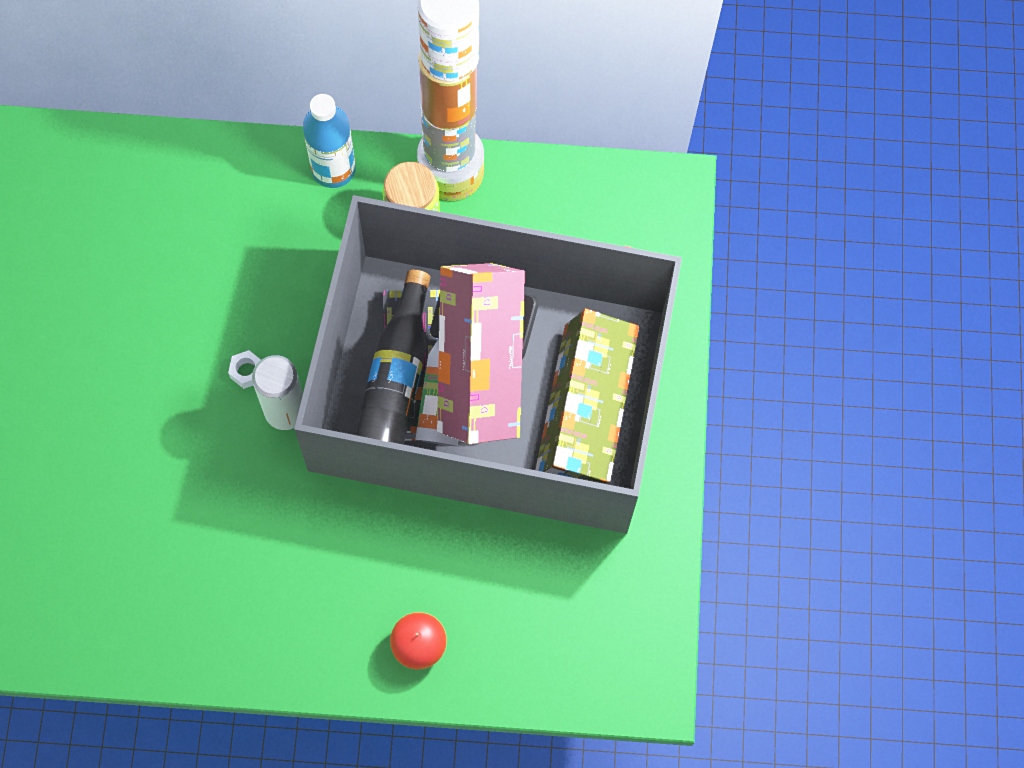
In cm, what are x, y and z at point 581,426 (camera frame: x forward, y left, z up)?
(218.1, -8.3, -5.1)

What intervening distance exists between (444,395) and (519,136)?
3.299 ft

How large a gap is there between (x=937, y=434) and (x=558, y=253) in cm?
100.7

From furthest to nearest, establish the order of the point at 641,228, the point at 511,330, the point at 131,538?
the point at 641,228
the point at 131,538
the point at 511,330

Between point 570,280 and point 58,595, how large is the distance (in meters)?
0.73

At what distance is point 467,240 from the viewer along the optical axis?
2227 mm

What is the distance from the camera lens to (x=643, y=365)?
7.537ft

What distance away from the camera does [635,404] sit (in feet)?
7.48

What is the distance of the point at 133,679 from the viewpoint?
2.16m

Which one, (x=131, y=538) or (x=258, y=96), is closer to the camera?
(x=131, y=538)

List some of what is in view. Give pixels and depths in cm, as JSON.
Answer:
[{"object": "bottle", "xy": [329, 143], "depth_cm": 225.7}, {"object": "nut", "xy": [238, 363], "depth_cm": 228.0}]

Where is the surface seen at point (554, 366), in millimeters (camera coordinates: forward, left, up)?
(2295, -53, 22)

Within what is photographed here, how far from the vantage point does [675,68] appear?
9.075 ft

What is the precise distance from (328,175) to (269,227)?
103mm

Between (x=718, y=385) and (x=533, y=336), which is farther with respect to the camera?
(x=718, y=385)

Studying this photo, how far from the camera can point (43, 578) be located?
7.216 ft

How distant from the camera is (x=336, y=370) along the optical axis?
2.28 m

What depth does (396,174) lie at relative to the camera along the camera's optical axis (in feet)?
7.41
